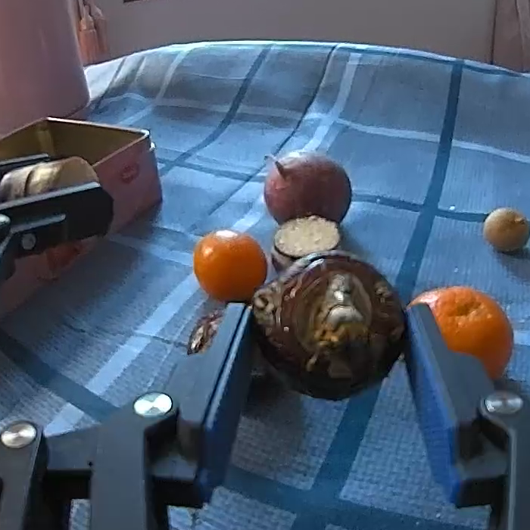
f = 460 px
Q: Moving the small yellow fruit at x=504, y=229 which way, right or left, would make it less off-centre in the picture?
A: left
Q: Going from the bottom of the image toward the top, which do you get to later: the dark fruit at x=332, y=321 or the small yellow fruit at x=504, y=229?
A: the small yellow fruit
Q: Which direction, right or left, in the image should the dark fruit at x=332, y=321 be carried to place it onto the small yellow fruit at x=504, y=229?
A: right
